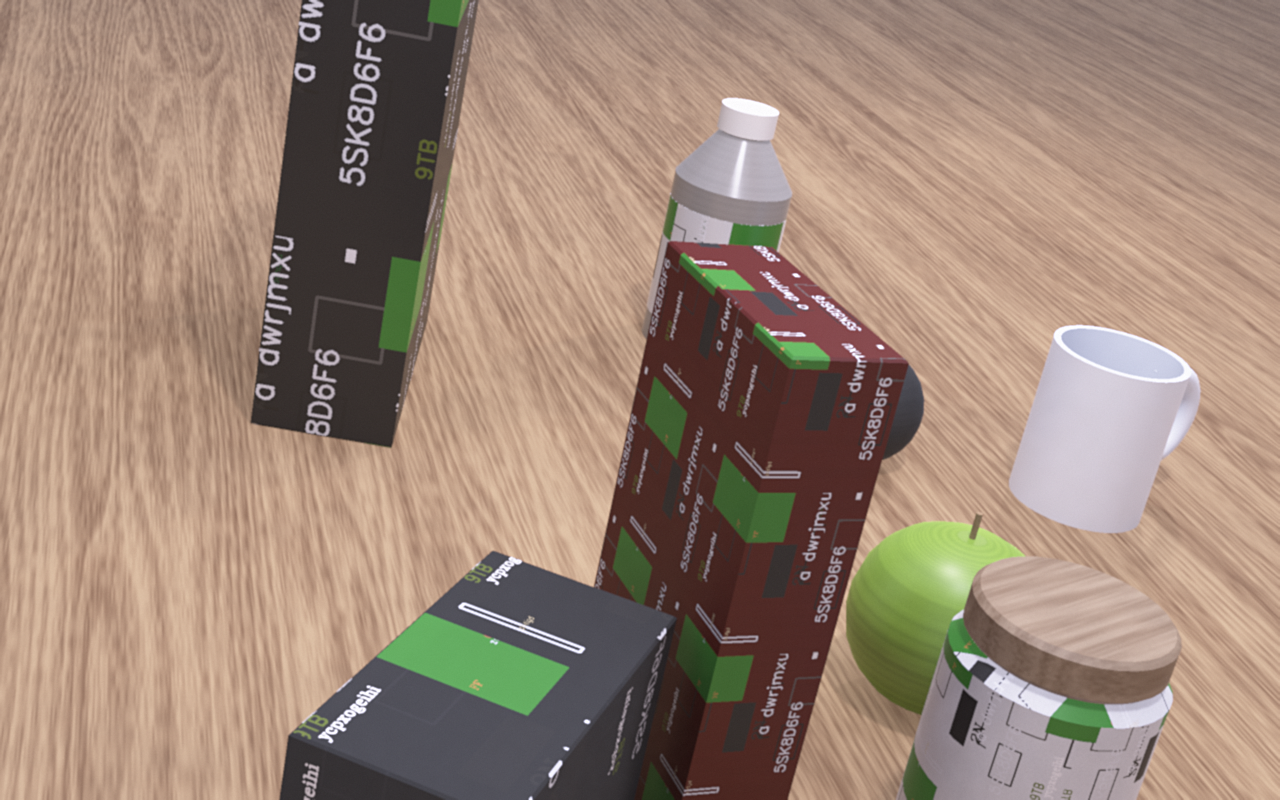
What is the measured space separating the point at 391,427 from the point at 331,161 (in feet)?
0.394

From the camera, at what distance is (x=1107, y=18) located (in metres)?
2.414

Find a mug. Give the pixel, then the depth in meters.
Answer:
(1102, 428), 0.815 meters

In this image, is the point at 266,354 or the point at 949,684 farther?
the point at 266,354

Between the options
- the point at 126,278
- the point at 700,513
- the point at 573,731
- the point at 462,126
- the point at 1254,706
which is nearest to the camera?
the point at 573,731

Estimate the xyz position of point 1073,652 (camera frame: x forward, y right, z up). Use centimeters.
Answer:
(51.3, 12.6, -7.3)

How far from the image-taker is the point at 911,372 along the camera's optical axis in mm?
836

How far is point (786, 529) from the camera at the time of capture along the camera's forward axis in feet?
1.653

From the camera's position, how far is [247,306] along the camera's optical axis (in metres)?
0.883

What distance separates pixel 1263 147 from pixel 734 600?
145.0 centimetres

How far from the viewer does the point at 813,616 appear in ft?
1.714

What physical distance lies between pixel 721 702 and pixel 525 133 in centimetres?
81.9

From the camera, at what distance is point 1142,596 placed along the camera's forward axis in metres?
0.556

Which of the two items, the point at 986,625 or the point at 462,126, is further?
the point at 462,126

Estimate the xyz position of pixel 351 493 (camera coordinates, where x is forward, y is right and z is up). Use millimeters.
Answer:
(723, -118, -38)

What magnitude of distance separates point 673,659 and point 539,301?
17.89 inches

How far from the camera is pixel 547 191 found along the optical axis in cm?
116.3

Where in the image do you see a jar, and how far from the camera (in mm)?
(1045, 689), 519 mm

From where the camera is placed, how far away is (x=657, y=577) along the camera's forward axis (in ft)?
1.818
